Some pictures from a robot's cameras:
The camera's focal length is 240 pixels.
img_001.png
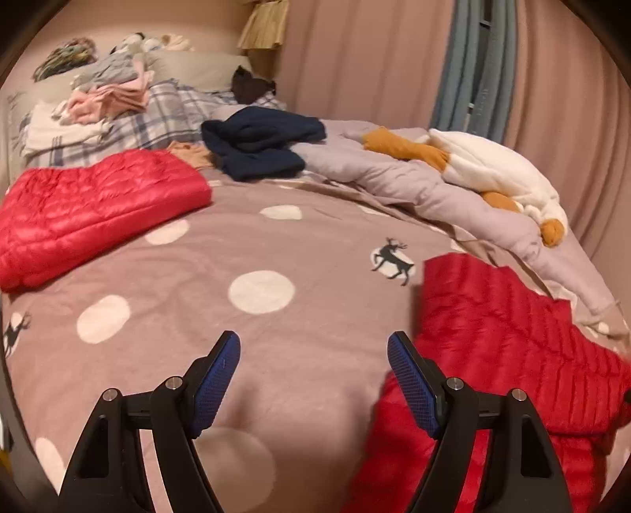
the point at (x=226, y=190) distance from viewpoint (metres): 0.440
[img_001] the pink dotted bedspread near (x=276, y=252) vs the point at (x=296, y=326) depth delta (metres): 0.088
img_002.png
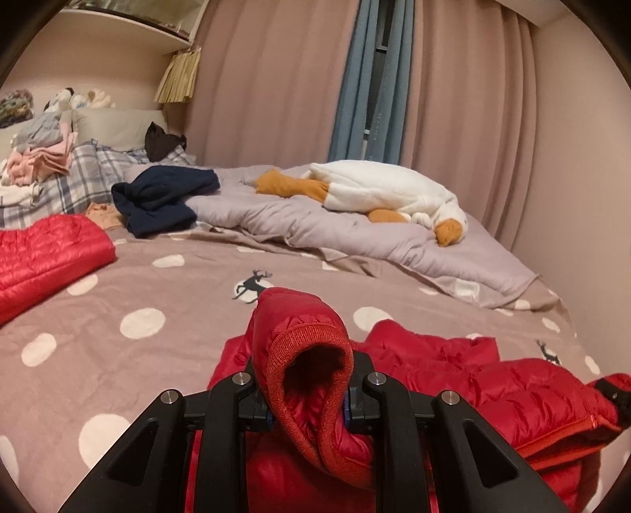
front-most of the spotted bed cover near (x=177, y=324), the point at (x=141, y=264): spotted bed cover near (x=177, y=324)
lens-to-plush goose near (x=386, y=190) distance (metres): 0.674
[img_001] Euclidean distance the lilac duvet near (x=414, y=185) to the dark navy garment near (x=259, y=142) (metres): 0.383
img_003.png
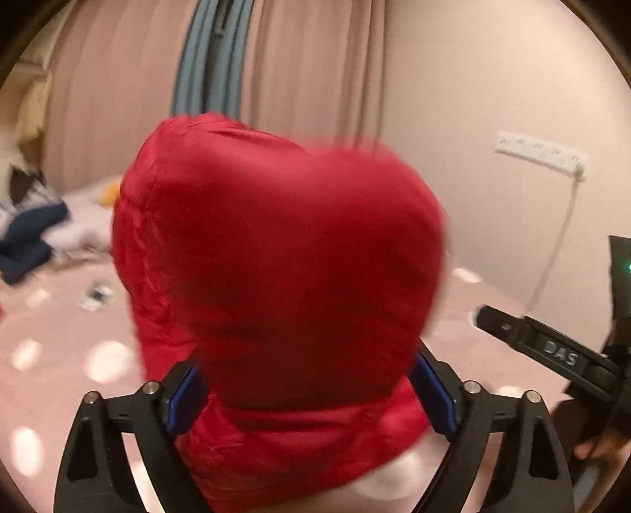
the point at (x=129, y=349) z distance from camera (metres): 0.235
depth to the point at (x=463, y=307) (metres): 0.398
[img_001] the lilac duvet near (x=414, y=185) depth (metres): 0.456
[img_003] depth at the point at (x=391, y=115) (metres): 1.254
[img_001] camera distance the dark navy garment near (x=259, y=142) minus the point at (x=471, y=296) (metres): 0.345
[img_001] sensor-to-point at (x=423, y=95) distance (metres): 0.915
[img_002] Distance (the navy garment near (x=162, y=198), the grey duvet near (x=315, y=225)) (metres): 0.449
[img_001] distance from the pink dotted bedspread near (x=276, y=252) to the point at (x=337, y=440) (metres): 0.233
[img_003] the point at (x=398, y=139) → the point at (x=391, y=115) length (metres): 0.192
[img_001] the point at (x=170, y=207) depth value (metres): 0.318
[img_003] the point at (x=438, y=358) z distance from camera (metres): 0.282
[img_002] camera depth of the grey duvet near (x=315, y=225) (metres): 0.537
